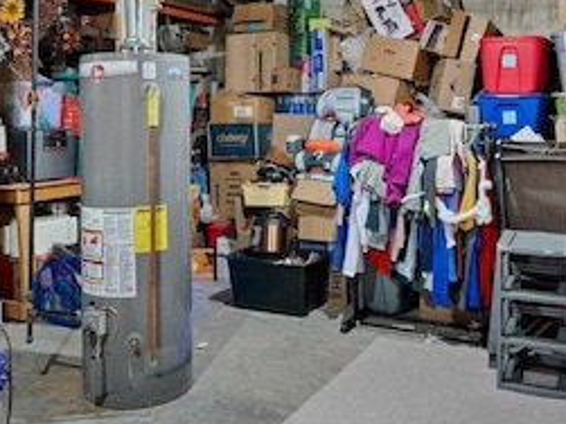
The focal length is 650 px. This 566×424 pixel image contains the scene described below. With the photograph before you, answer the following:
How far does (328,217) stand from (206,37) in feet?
9.31

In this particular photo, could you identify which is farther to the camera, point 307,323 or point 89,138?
point 307,323

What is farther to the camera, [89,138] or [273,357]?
[273,357]

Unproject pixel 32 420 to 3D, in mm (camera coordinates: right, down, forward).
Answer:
(-1098, 891, 3029)

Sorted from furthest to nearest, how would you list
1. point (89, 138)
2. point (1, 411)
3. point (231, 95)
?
point (231, 95) > point (89, 138) > point (1, 411)

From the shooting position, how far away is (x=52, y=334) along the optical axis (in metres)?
4.20

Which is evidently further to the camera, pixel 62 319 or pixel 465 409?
pixel 62 319

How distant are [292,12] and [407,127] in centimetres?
245

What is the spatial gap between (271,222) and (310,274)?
0.63m

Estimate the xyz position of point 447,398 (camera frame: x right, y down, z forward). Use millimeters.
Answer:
(776, 852, 3234)

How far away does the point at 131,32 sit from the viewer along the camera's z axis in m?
3.04

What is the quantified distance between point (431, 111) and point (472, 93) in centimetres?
34

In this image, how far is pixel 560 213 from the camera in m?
3.49

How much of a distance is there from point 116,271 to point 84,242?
22cm

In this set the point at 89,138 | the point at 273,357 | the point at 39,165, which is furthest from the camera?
the point at 39,165

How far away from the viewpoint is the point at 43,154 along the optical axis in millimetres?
4605

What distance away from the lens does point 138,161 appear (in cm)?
300

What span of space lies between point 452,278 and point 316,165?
4.75ft

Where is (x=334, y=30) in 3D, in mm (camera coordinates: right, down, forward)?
(460, -1619, 5597)

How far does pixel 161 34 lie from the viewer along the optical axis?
570 centimetres

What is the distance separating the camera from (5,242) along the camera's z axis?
4.51m

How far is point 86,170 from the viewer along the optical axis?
3.03 m

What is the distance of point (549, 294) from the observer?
3.38 m
